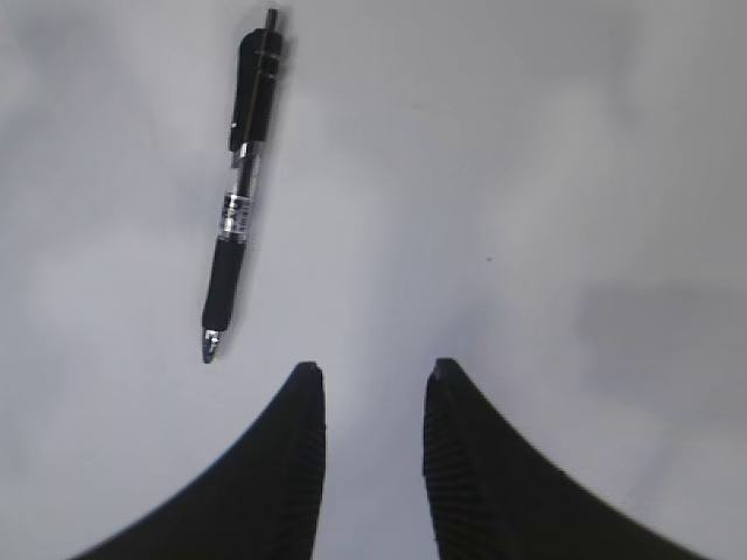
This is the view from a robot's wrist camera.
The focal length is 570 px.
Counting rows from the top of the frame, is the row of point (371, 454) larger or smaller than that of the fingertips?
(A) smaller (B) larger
B

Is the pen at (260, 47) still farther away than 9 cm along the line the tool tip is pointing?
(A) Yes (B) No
A

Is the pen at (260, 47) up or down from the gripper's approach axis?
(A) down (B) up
B

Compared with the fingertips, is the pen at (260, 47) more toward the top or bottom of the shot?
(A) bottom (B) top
B

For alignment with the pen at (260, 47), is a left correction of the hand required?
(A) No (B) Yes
B

